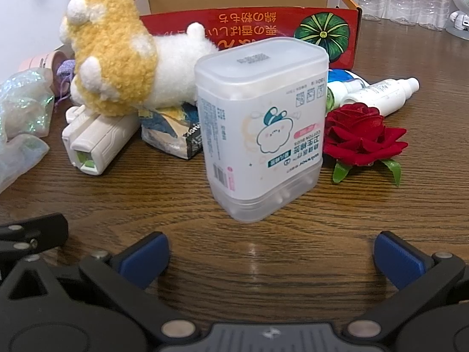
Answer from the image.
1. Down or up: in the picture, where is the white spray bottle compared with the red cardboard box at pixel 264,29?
down
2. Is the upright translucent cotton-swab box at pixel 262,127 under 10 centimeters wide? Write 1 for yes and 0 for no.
1
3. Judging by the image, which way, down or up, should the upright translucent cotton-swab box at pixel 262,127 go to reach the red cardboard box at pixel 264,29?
up
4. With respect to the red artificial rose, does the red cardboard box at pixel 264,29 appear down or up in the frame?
up
